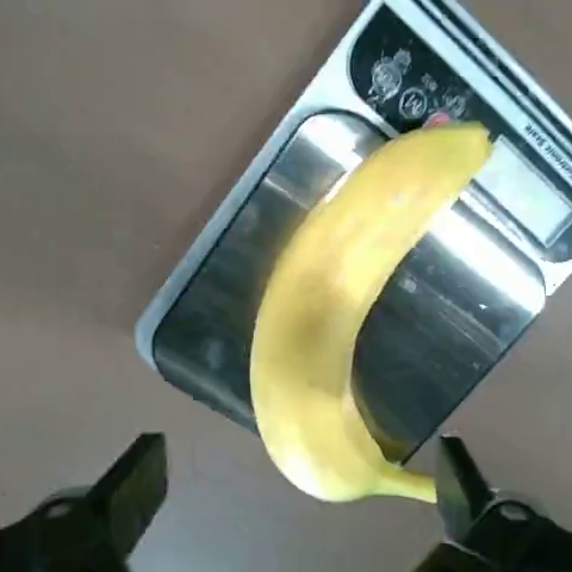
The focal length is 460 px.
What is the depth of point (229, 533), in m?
0.28
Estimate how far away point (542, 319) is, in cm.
25.1
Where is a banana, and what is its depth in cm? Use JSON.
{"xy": [322, 311], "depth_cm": 17.6}
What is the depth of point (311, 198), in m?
0.20
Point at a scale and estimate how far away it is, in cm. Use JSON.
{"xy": [217, 316], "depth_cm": 21.3}
